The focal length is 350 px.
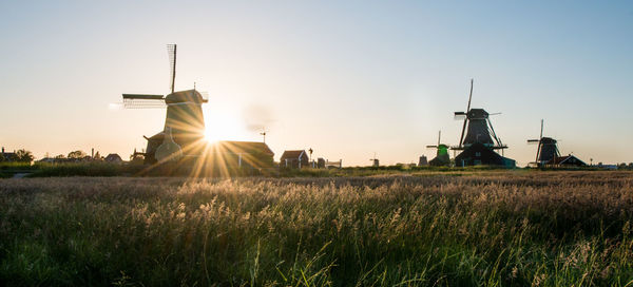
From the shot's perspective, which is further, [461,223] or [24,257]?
[461,223]

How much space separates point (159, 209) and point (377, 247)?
2.79 m

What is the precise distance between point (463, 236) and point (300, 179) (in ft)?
37.0

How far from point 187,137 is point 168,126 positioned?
7.42ft

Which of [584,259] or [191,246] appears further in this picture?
[191,246]

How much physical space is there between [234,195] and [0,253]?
149 inches

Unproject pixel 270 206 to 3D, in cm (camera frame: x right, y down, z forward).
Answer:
(-73, 99, 549)

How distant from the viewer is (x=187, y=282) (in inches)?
99.7

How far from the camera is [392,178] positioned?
14.7 metres

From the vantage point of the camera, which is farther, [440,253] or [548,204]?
[548,204]

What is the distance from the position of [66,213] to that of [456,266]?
477cm

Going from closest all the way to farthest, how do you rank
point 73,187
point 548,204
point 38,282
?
point 38,282 → point 548,204 → point 73,187

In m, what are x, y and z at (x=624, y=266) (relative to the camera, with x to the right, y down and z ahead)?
(2.64, 1.05, 2.97)

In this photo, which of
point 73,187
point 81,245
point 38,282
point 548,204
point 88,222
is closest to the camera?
point 38,282

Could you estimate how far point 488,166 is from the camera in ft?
152

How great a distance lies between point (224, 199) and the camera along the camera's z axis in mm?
6387

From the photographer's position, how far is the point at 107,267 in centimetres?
269

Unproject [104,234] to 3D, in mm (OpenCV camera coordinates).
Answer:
(-2054, 886, 3367)

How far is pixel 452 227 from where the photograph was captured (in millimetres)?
4277

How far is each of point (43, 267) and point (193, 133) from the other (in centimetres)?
3741

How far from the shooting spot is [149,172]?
2545 cm

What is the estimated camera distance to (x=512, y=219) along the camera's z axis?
4.56 meters

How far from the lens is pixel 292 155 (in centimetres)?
6225
